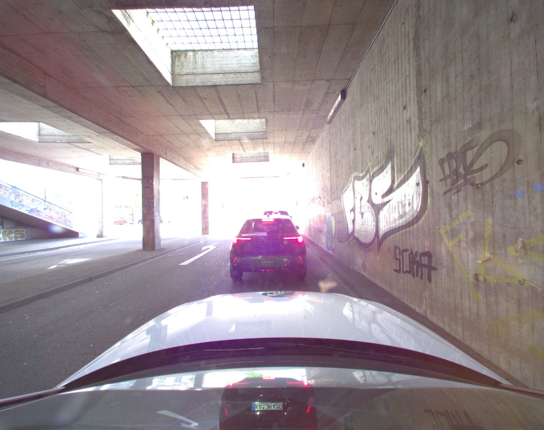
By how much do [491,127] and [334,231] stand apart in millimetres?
5259

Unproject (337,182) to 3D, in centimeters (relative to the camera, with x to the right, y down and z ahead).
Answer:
(200, -100, 659)

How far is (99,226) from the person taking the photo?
15590 mm

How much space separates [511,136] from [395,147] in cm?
174

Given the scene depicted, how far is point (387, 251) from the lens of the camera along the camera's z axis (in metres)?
3.74

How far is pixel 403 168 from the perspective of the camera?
3.23 m

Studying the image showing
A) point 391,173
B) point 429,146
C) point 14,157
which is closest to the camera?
point 429,146

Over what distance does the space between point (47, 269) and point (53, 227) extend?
40.0ft

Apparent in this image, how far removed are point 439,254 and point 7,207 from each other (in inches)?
762

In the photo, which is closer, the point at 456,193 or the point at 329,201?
the point at 456,193

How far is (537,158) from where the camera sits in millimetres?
1584

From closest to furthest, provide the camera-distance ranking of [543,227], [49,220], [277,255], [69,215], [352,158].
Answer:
[543,227] < [277,255] < [352,158] < [49,220] < [69,215]

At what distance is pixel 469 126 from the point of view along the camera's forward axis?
6.98ft

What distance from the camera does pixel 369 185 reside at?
4.40 metres

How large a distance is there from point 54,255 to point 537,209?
540 inches

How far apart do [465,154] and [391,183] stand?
1.36 meters

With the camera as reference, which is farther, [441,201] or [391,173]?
[391,173]

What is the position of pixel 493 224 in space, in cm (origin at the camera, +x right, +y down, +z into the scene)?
(205, 10, 192)

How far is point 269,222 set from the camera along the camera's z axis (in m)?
4.94

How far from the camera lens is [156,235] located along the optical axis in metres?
8.66

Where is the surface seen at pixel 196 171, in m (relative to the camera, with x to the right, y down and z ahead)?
(-5.19, -2.75, 13.31)

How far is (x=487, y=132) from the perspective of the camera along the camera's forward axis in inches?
76.5

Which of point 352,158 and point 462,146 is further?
point 352,158
